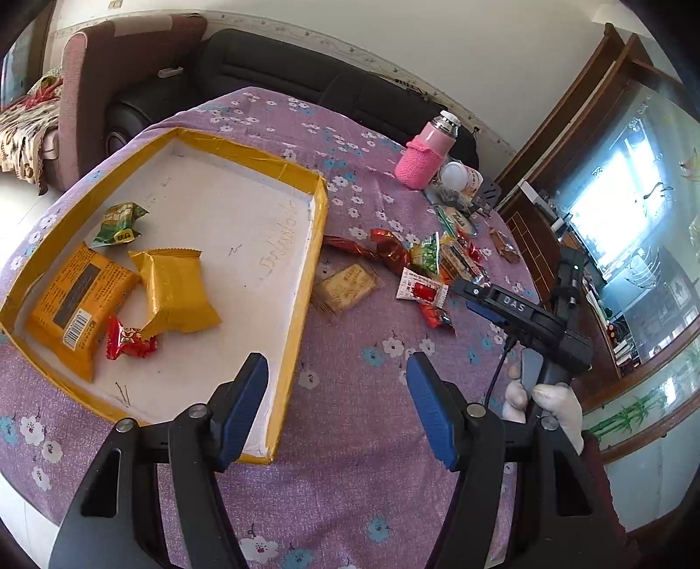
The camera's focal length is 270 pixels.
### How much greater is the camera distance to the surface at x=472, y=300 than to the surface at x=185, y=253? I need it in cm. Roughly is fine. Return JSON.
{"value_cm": 7}

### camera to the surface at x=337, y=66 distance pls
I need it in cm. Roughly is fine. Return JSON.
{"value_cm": 115}

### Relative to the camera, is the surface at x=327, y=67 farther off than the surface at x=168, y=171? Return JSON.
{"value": true}

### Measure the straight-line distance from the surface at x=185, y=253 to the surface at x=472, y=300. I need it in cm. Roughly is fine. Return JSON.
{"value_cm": 28}

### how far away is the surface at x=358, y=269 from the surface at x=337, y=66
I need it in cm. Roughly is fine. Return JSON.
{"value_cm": 148}

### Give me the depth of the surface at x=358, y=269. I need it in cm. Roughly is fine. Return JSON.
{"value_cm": 31}

